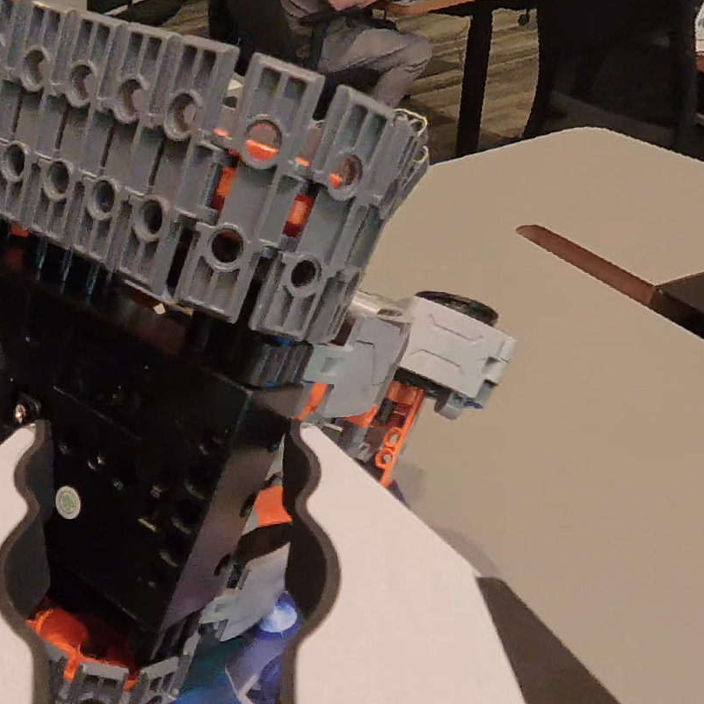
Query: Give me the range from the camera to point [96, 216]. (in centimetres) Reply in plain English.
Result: 12.7 cm or so.
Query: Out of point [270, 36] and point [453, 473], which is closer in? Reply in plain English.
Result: That's point [453, 473].
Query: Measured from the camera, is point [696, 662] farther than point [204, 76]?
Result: yes
